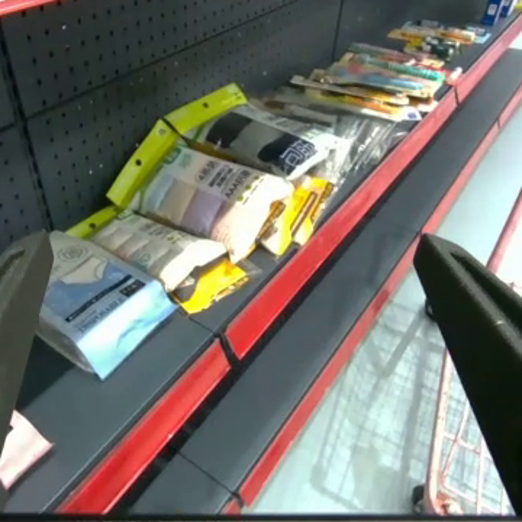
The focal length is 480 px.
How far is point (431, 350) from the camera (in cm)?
115.2
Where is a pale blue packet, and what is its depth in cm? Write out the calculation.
Location: (100, 303)
Endpoints: (57, 352), (121, 259)
Size in the image = sqrt((121 - 57)^2 + (352 - 259)^2) = 113 px
Real size ≈ 12.9 cm
Depth = focal length * real size / size in the image = 480 * 12.9 / 113 = 54.8 cm
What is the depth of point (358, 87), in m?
0.968
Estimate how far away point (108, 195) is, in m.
0.711
